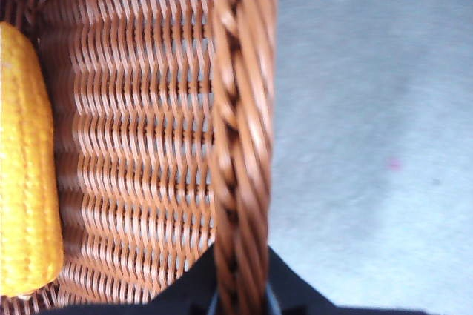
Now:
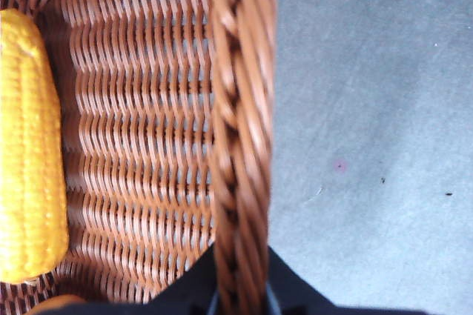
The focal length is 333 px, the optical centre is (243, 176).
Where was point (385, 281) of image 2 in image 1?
[428, 283]
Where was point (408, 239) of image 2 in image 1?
[456, 243]
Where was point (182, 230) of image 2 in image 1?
moved
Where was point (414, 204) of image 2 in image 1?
[465, 207]
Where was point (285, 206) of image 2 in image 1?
[332, 203]
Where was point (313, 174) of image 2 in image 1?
[365, 172]
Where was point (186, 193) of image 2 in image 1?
moved
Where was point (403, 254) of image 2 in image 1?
[449, 257]
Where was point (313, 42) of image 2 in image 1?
[378, 36]
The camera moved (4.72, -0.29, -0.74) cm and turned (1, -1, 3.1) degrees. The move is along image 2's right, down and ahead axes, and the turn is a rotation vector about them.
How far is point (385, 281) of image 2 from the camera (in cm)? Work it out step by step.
Match in image 1: (428, 283)
Lens distortion: small
Without the rotation = (428, 283) rotated by (-1, 1, -3.1) degrees = (443, 280)
Shift in x = 443 − 385 = 58 px
Pixels from centre = 443 − 243 = 200 px
Depth = (focal length × move right − pixels from centre × move ahead) ÷ shift = (333 × 4.72 − 200 × (-0.74)) ÷ 58 = (1571.76 − (-148)) ÷ 58 = 1719.76 ÷ 58 = 29.7 cm
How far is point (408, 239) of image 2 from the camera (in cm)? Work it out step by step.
Match in image 1: (456, 243)
Lens distortion: small
Without the rotation = (456, 243) rotated by (-1, 1, -3.1) degrees = (469, 238)
Shift in x = 469 − 408 = 61 px
Pixels from centre = 469 − 243 = 226 px
Depth = (focal length × move right − pixels from centre × move ahead) ÷ shift = (333 × 4.72 − 226 × (-0.74)) ÷ 61 = (1571.76 − (-167.24)) ÷ 61 = 1739 ÷ 61 = 28.5 cm
